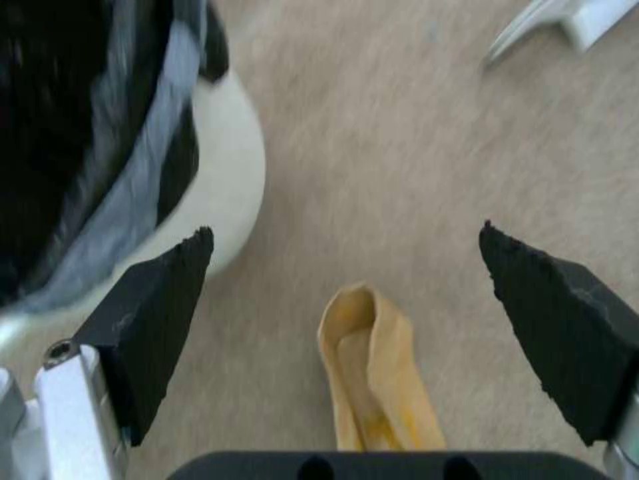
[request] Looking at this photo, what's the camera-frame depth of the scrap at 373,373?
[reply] 0.318 metres.
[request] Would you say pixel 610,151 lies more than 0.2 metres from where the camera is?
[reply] Yes.
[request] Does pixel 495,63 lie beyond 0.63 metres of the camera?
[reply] No.
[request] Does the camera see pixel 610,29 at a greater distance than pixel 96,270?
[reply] Yes.
